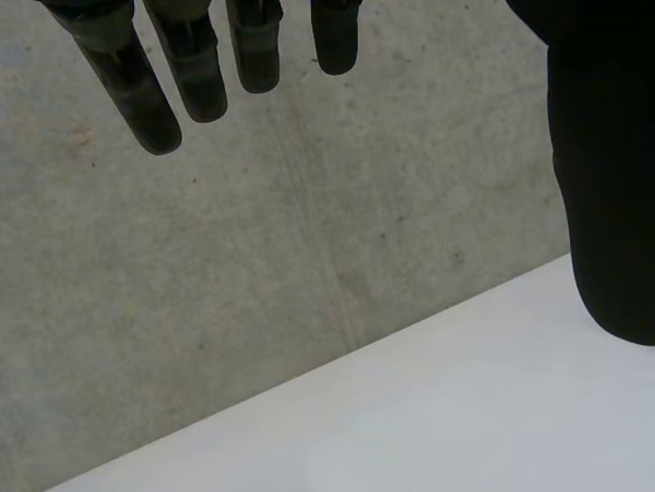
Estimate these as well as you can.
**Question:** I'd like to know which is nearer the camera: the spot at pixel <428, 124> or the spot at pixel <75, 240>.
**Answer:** the spot at pixel <75, 240>

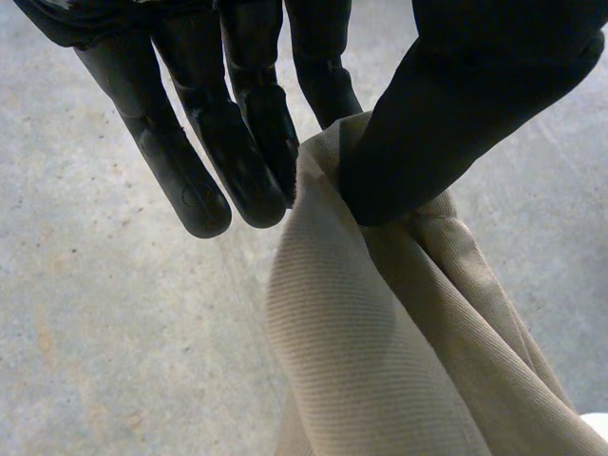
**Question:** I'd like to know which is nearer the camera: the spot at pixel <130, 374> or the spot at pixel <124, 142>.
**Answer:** the spot at pixel <130, 374>

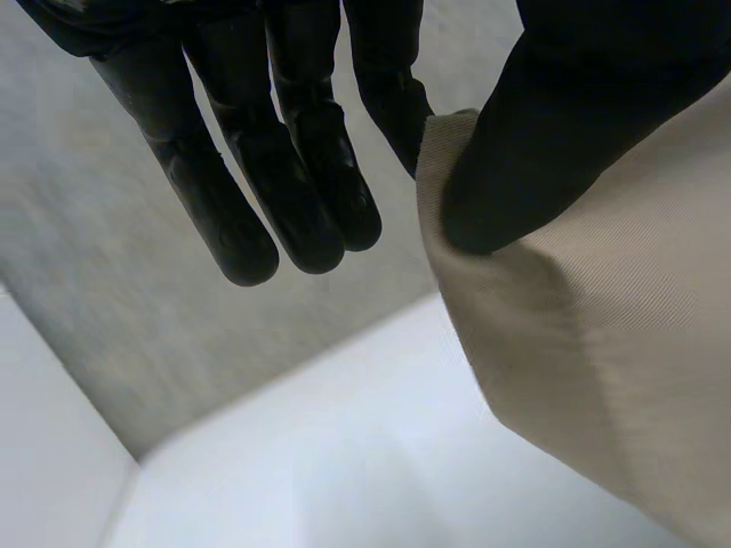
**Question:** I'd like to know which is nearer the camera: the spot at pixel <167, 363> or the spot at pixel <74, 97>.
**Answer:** the spot at pixel <74, 97>

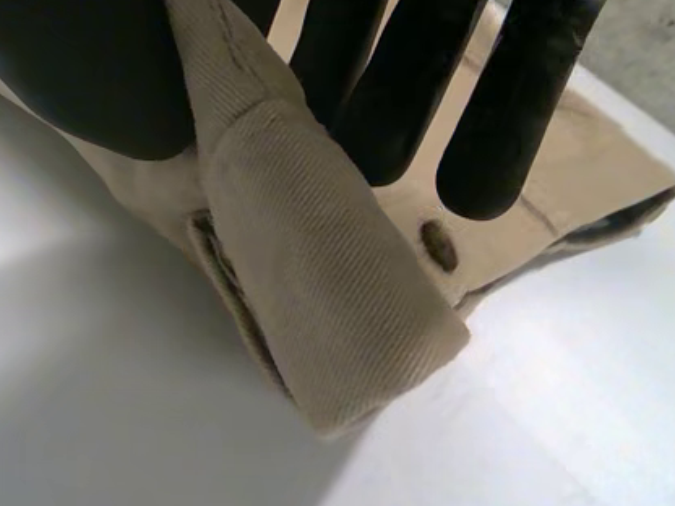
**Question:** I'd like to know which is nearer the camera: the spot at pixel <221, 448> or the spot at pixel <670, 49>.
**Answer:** the spot at pixel <221, 448>

